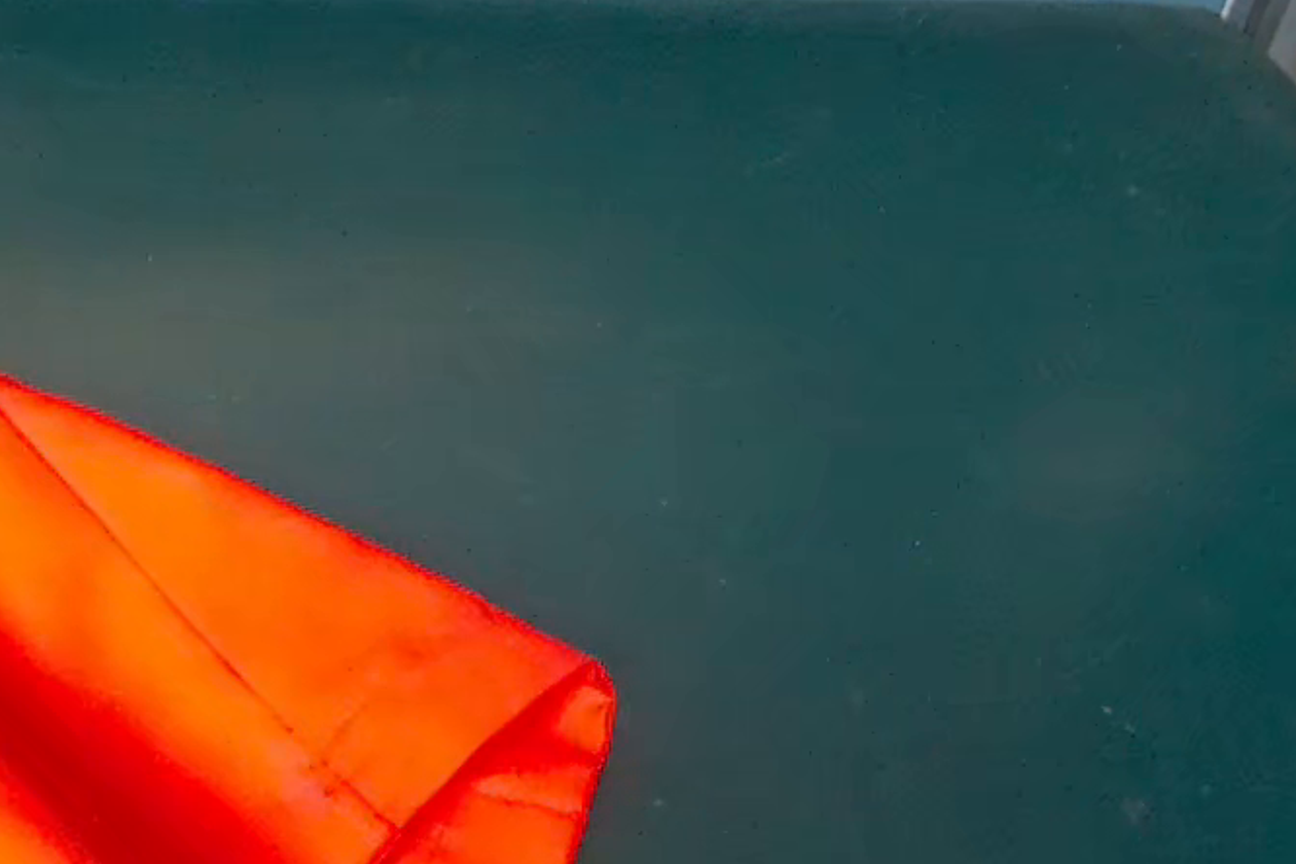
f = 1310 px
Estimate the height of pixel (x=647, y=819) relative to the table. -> It's 0.0 cm up.
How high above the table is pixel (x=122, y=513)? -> Its height is 1.8 cm.
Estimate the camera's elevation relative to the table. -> The camera is at 18.0 cm.
